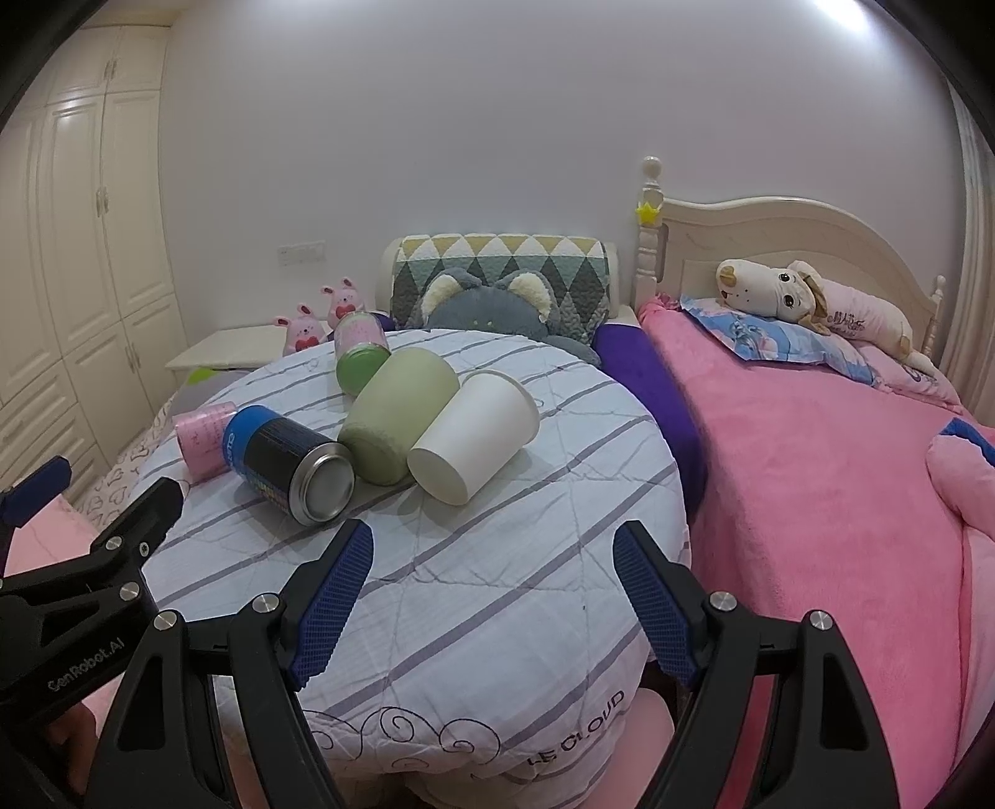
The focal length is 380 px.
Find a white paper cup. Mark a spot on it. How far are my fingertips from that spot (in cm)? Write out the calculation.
Where the fingertips would meet: pixel (494, 532), depth ≈ 12.9 cm
White paper cup: pixel (492, 417), depth ≈ 26.3 cm
Forward = object depth - fingertip depth = 26.3 - 12.9 = 13.4 cm
Right of the fingertips ≈ 0.0 cm
Down from the fingertips ≈ -4.3 cm
Total distance = sqrt(forward^2 + right^2 + down^2) = sqrt(13.4^2 + 0.0^2 + (-4.3)^2) = 14.1 cm
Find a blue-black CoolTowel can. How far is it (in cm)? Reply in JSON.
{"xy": [302, 470], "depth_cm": 22.2}
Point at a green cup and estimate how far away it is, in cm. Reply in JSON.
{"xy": [416, 383], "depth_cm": 29.7}
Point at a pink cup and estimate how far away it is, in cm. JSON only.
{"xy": [202, 428], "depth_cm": 26.6}
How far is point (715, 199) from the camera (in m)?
0.938
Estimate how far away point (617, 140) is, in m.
0.902
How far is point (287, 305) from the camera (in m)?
1.411
